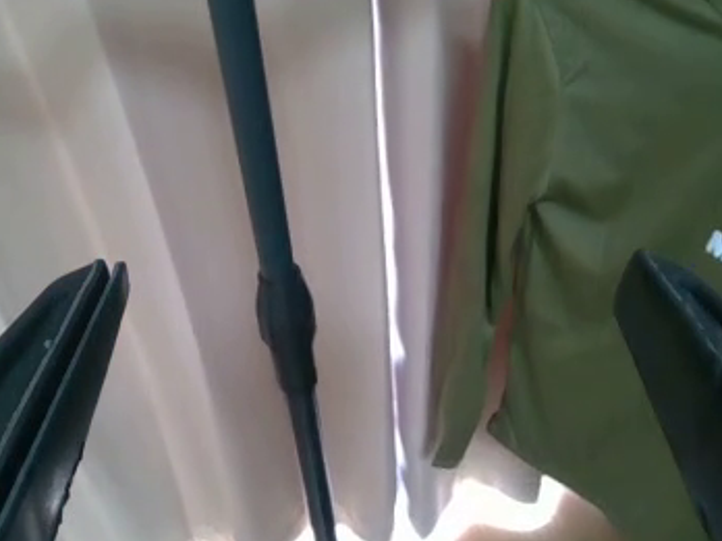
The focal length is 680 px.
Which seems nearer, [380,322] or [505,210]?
[505,210]

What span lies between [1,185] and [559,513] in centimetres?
94.2

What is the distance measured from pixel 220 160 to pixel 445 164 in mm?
185

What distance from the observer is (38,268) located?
54.6 cm

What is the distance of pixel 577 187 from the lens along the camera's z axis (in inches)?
15.89

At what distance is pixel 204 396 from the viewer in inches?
27.10

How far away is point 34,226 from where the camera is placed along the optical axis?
0.518 meters

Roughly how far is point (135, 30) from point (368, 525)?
70.2 cm

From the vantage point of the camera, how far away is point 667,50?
1.110 feet

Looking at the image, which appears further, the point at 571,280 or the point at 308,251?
the point at 308,251

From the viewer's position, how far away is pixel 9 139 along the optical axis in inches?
18.50

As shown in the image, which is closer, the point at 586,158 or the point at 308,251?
the point at 586,158

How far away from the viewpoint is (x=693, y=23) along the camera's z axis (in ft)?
1.076

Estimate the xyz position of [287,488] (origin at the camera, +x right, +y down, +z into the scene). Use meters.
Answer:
(-0.094, 0.279, 0.846)

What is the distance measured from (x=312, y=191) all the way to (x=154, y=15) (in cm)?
18.3

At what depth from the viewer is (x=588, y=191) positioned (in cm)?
40.1

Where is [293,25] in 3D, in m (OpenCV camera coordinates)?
(-0.047, -0.170, 0.475)

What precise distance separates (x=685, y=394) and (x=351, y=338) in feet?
1.822

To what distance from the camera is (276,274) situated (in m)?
0.371

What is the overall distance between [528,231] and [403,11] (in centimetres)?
18.1

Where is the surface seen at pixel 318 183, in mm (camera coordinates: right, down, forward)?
(-35, -72, 559)
